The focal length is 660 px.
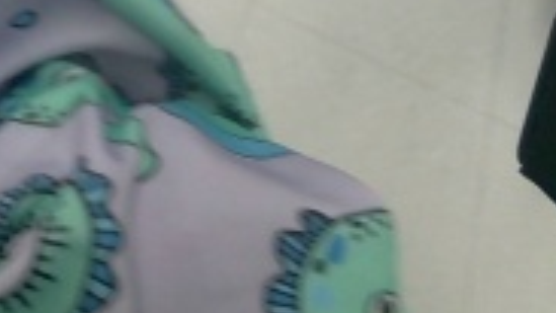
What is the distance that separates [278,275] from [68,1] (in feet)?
0.24

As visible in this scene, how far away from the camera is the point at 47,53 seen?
14.3cm

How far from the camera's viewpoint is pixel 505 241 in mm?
227

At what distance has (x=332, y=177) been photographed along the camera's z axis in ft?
0.45

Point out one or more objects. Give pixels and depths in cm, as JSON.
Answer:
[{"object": "cloth", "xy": [71, 186], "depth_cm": 10.7}]

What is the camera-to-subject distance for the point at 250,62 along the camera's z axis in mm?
219

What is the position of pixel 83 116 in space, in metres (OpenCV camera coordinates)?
(-0.037, -0.007, 0.120)

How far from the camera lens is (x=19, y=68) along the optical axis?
144 millimetres

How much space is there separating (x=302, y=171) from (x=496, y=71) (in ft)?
0.49

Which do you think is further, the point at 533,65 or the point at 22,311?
the point at 533,65

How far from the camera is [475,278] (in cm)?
21.7

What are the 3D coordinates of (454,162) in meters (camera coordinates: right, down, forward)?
(0.056, 0.001, 0.233)

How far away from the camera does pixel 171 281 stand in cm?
11.5

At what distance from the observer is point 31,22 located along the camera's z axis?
0.460 ft

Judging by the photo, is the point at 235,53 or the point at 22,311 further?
the point at 235,53

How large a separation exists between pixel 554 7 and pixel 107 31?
0.21 metres

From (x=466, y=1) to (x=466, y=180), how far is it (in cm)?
7.9
